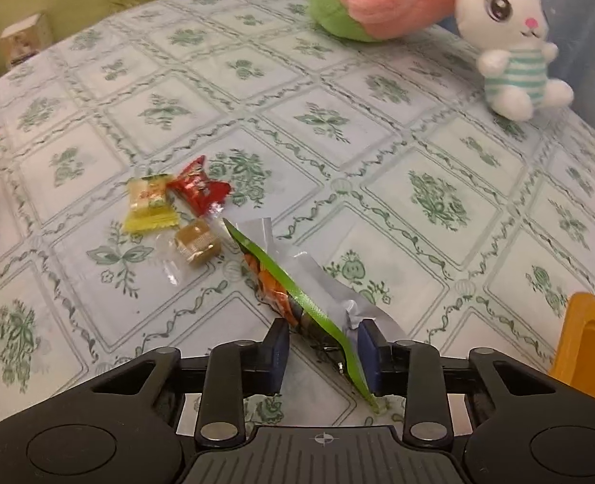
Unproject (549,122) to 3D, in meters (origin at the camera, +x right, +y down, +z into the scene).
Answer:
(0.302, -0.146, 0.338)

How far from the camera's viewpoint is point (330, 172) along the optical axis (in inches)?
9.28

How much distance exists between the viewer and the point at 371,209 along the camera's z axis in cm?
22.1

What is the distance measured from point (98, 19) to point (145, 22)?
899mm

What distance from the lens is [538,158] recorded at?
287mm

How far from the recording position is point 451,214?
226 millimetres

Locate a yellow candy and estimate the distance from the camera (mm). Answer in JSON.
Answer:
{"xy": [149, 206], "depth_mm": 196}

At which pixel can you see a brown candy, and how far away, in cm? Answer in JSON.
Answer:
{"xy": [197, 241], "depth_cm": 18.8}

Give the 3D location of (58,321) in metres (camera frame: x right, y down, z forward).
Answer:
(-0.131, 0.043, 0.160)

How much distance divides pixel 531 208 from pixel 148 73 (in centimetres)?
35.6

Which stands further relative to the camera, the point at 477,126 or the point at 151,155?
the point at 477,126

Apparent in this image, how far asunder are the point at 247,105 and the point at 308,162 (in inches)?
3.06

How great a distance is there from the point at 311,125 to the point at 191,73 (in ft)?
0.43

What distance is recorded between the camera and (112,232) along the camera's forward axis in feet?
0.64

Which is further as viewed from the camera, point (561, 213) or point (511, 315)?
point (561, 213)

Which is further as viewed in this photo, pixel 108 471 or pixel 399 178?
pixel 399 178

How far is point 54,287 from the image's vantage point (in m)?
0.17

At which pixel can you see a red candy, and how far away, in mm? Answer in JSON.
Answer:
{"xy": [200, 188], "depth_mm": 203}

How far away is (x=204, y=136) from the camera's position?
246 millimetres

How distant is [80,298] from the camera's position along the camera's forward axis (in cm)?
16.9
